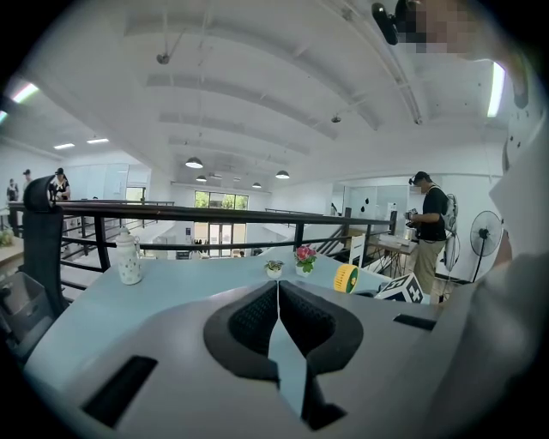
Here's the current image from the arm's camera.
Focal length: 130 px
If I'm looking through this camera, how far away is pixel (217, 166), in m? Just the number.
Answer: 5.690
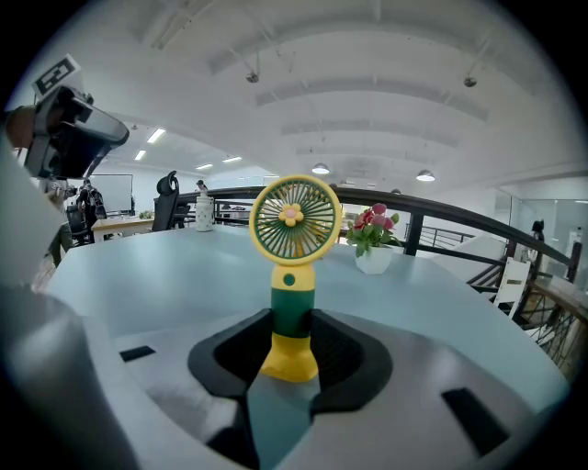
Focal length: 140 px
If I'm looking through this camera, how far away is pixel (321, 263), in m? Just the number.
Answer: 0.345
